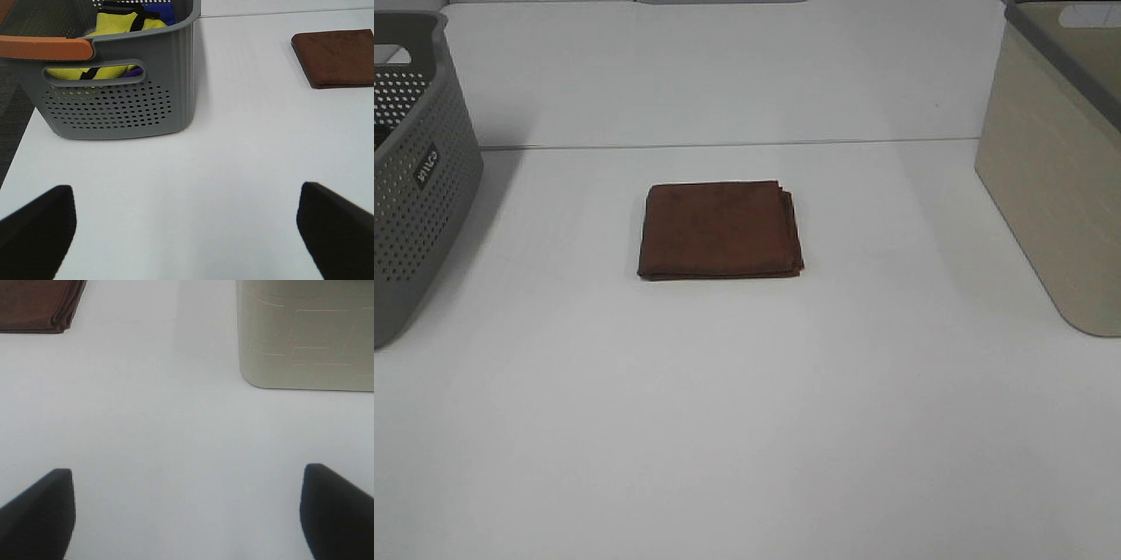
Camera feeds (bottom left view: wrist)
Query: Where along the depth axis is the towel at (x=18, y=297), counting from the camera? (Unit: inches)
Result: 21 in.
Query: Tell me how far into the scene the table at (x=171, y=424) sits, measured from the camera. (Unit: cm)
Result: 43 cm.
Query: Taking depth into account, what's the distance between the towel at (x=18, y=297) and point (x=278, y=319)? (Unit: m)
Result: 0.40 m.
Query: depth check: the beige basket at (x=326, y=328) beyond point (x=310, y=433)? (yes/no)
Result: No.
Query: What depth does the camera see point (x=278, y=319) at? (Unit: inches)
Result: 14 in.
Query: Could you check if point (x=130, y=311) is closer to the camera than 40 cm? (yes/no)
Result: No.
